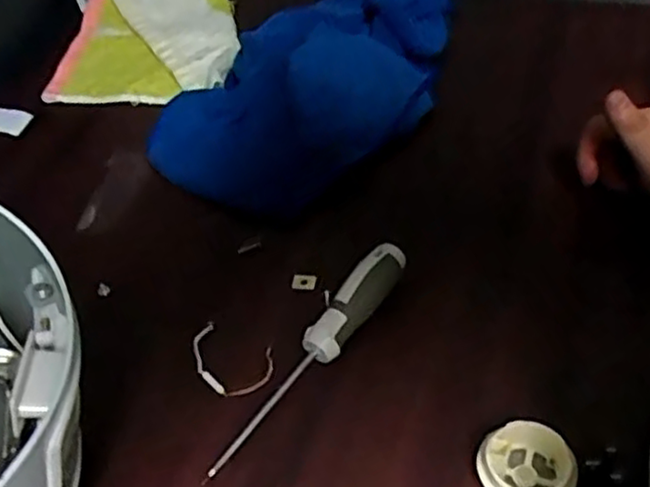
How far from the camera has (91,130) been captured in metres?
0.622

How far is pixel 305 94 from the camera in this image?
574 mm

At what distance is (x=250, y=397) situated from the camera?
405mm

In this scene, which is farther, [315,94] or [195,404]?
[315,94]

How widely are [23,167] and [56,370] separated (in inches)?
16.05

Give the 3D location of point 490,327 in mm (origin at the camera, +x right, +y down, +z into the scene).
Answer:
(103, 53, 437)

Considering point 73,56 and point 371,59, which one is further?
point 73,56

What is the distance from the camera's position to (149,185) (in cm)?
54.8

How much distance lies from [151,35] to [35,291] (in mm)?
475

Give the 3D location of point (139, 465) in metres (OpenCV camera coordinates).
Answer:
(-0.103, 0.123, 0.379)

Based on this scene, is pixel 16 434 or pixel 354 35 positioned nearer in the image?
pixel 16 434

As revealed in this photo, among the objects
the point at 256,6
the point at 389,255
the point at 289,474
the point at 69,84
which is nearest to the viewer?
the point at 289,474

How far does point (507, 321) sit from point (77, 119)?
420 millimetres

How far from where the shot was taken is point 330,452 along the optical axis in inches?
14.93

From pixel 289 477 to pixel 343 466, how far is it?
3.0 cm

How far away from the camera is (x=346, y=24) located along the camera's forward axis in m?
0.639

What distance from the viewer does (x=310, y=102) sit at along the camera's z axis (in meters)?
0.570

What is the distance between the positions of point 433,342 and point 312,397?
0.085 metres

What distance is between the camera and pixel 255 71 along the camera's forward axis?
1.939 ft

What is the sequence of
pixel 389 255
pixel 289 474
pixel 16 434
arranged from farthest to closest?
pixel 389 255
pixel 289 474
pixel 16 434

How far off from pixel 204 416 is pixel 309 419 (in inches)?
2.44

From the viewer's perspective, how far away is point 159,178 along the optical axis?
1.819 feet

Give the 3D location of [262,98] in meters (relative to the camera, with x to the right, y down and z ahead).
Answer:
(-0.051, -0.117, 0.570)
